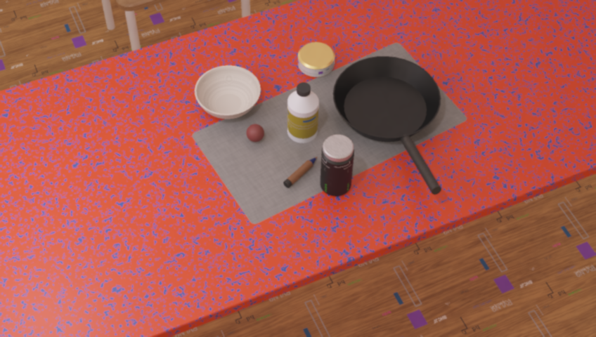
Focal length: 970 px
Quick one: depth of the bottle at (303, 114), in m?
2.05
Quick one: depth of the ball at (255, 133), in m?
2.10
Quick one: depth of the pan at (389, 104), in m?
2.20
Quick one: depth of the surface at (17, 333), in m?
1.85
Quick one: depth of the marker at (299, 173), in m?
2.07
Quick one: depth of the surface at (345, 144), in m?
1.96
